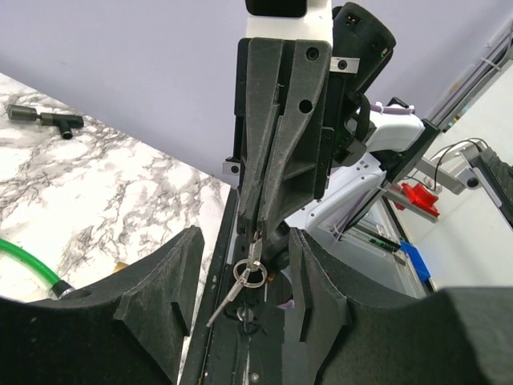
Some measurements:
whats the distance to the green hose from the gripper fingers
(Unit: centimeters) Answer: 42.2 centimeters.
